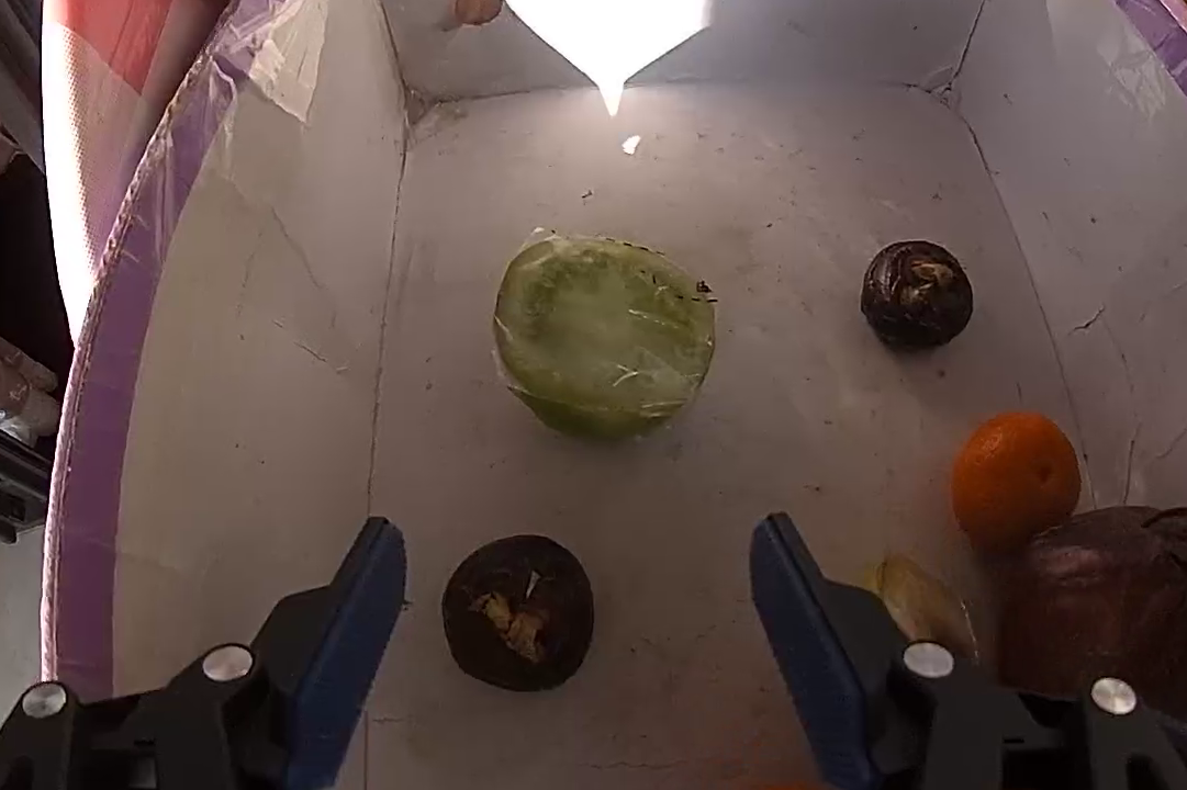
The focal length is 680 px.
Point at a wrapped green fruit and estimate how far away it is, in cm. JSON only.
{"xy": [604, 334], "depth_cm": 18.2}
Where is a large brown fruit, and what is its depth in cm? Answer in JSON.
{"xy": [1120, 606], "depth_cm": 11.2}
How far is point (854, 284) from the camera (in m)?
0.220
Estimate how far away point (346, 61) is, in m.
0.189
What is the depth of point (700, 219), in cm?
23.5
